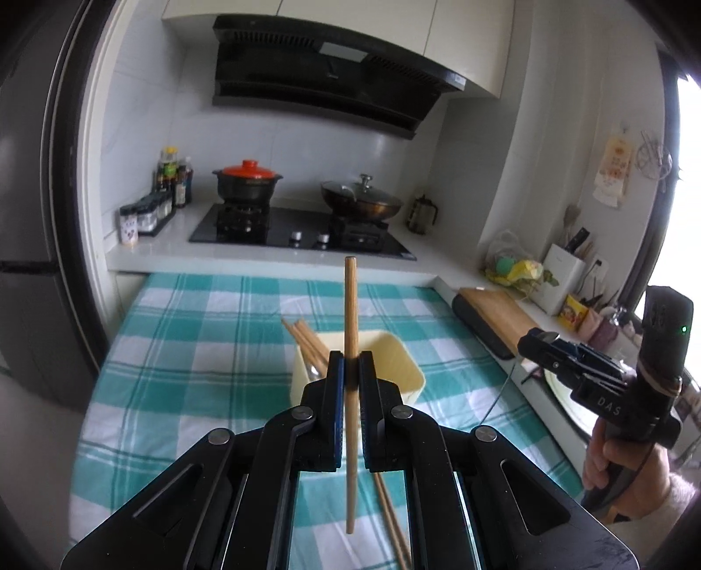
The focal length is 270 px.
<question>So how far away from us is the point at column 312, row 213 in this picture?
(A) 39.1 centimeters
(B) 66.9 centimeters
(C) 114.4 centimeters</question>
<answer>(C)</answer>
<question>At what distance from the camera does the cream rectangular holder at pixel column 403, row 364 appear?
(A) 118.6 centimeters
(B) 68.4 centimeters
(C) 39.5 centimeters
(D) 22.8 centimeters</question>
<answer>(C)</answer>
<question>Estimate how far from the lens the point at column 164, row 442 is.
(A) 14.1 centimeters
(B) 7.2 centimeters
(C) 27.7 centimeters</question>
<answer>(C)</answer>
